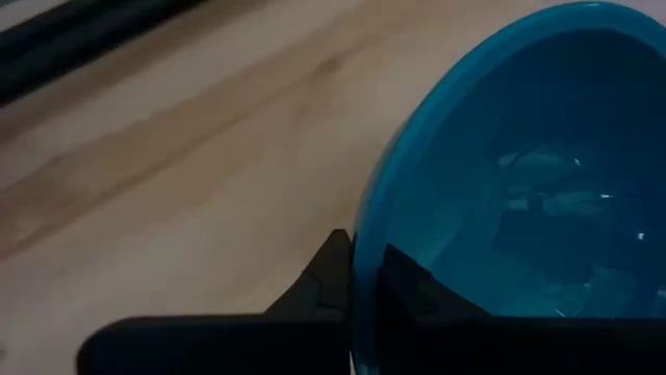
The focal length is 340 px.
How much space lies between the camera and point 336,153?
0.216 metres

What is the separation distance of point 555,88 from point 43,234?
0.254 meters

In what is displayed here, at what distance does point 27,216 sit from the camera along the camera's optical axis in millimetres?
182

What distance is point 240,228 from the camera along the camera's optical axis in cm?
20.6

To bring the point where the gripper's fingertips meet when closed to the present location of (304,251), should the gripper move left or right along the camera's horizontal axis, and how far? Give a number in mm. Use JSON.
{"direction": "left", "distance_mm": 30}

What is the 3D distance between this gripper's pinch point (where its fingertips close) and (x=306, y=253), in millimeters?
111

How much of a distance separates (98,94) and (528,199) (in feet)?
0.728

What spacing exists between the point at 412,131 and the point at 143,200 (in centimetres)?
17.2

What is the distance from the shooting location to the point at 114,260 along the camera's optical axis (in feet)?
0.630

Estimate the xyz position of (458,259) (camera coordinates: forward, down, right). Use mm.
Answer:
(125, 26, 46)

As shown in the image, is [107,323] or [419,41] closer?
[107,323]

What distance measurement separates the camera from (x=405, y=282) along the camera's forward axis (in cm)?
7.1

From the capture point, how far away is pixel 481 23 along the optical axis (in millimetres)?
233

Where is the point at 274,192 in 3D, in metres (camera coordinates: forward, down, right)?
(0.209, 0.001, -0.038)

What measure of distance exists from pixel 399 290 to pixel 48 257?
0.208 metres

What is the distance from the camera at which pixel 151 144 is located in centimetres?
19.3

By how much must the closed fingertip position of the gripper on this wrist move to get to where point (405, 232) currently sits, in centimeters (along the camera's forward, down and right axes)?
(0.5, -0.5, 1.4)

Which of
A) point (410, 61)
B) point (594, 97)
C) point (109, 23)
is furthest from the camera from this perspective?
point (410, 61)

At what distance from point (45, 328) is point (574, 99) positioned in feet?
0.913

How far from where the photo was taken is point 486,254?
0.129 metres

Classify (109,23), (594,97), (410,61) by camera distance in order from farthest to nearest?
(410,61) → (109,23) → (594,97)

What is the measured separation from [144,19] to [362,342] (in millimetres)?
203

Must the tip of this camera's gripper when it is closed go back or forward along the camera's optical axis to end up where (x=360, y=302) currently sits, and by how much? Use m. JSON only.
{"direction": "back", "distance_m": 0.026}

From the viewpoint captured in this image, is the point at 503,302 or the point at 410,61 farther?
the point at 410,61

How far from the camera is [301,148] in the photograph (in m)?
0.211

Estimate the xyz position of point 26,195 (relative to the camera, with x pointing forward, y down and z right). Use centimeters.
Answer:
(18.1, 0.3, -16.8)

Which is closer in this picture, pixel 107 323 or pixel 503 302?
pixel 503 302
